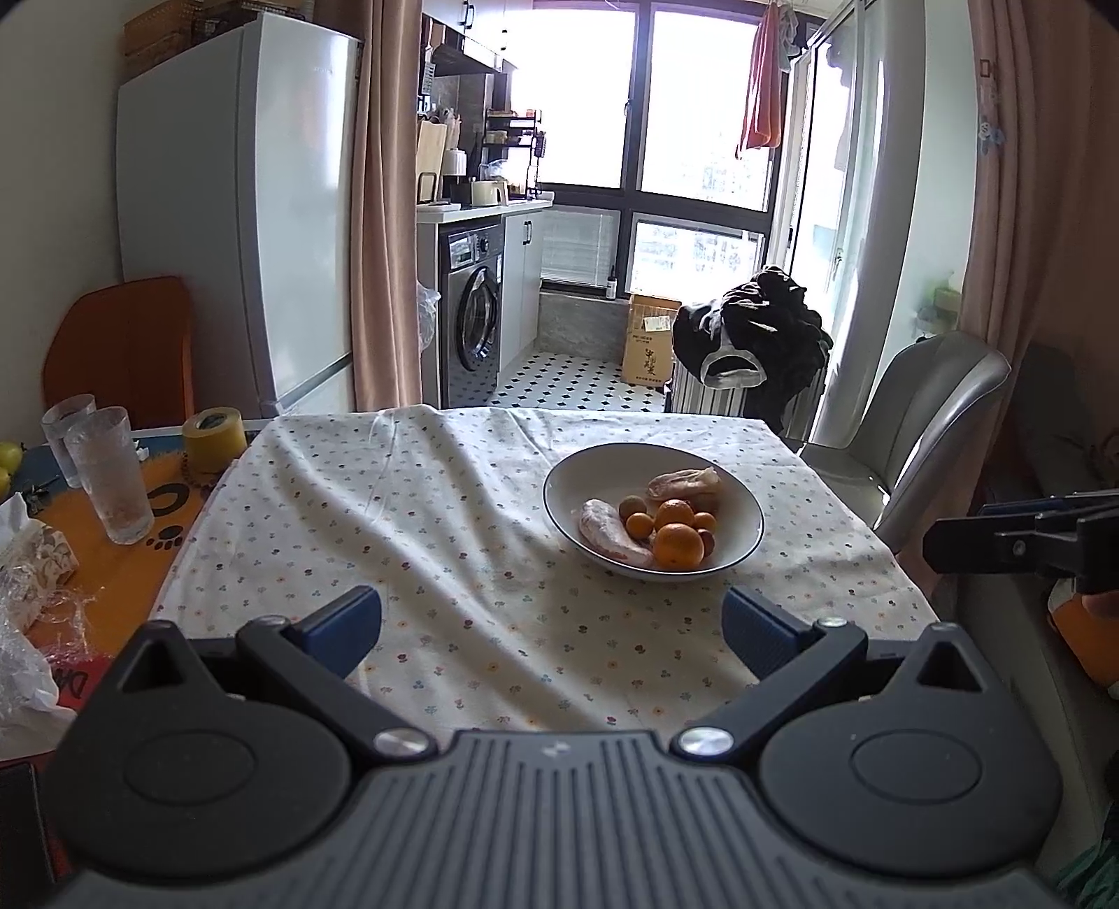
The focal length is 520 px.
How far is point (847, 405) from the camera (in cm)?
132.1
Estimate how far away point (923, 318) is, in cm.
115.8
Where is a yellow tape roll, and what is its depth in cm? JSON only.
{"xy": [215, 443], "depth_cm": 50.8}
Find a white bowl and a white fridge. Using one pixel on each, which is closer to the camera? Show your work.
White bowl: pixel (615, 471), depth ≈ 53.4 cm
White fridge: pixel (235, 137), depth ≈ 72.5 cm
Compare the depths: 53.4 < 72.5
Answer: white bowl
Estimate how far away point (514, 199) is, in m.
2.400
